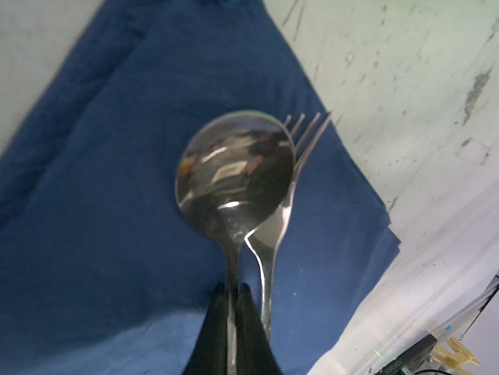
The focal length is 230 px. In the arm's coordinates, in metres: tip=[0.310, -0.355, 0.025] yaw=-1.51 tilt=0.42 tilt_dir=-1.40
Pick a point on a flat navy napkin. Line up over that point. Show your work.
Flat navy napkin: pixel (89, 212)
Where the gripper would land: (227, 287)
Offset right in the image ≈ -0.040 m
Offset up in the image ≈ 0.049 m
Image right, in the arm's axes = (cos(yaw), sin(yaw)) = (cos(-1.51), sin(-1.51)) = (0.061, -0.998)
Image up, in the arm's axes = (-sin(yaw), cos(yaw)) = (0.998, 0.061)
Move = offset right · image right + offset up · image up = -0.040 · (0.061, -0.998) + 0.049 · (0.998, 0.061) = (0.046, 0.043) m
New position = tip + move = (0.310, -0.355) + (0.046, 0.043) = (0.356, -0.312) m
Length of the move = √(0.046² + 0.043²) = 0.063 m
Lined up before the move (within 0.02 m)? 0.063 ≥ 0.02, so no
